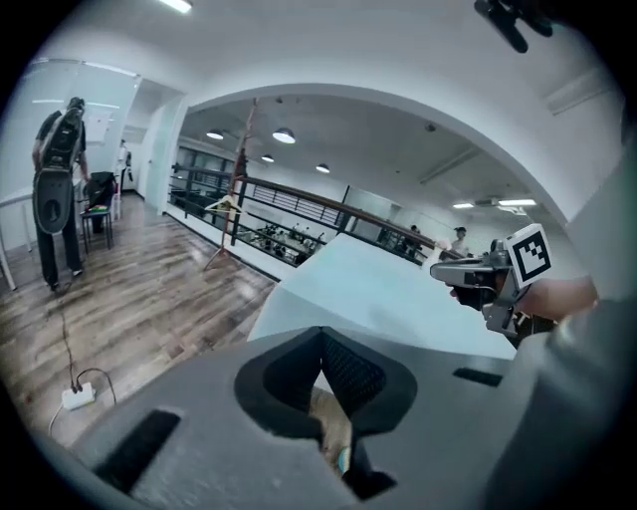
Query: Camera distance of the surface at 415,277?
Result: 0.75 m.
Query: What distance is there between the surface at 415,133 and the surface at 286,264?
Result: 4.35 m.
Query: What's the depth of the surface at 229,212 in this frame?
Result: 1.29 m.
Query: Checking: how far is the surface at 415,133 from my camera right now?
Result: 2.79 m.
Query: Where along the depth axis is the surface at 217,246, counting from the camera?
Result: 1.77 m.
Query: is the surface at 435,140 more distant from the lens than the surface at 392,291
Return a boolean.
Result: True
